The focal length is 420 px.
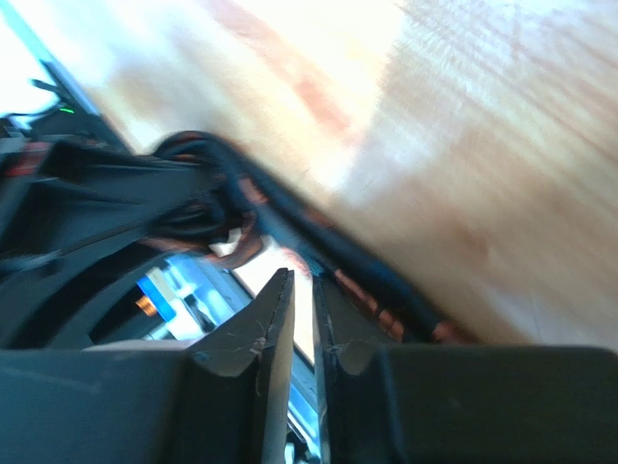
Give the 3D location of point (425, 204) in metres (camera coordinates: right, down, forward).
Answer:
(0.027, -0.006, 0.099)

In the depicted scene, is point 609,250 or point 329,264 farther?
point 329,264

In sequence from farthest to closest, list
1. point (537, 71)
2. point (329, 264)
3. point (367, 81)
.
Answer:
point (329, 264), point (367, 81), point (537, 71)

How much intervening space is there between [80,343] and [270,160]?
139 millimetres

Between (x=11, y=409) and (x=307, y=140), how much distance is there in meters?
0.105

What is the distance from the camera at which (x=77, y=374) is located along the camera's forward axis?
0.033 m

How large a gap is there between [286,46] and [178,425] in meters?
0.095

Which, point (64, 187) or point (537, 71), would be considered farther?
point (64, 187)

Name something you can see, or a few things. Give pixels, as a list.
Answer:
- tie [378,295]

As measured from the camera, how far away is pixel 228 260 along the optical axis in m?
0.191

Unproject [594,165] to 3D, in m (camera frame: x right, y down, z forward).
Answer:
(0.042, -0.010, 0.062)

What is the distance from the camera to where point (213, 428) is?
4.4 cm

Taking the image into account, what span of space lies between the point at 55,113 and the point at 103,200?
40.4 cm

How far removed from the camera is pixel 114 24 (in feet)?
0.681

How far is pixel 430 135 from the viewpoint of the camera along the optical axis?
0.084 metres

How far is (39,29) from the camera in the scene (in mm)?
423

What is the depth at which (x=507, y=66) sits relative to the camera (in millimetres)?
63

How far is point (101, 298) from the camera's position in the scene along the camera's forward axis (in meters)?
0.196
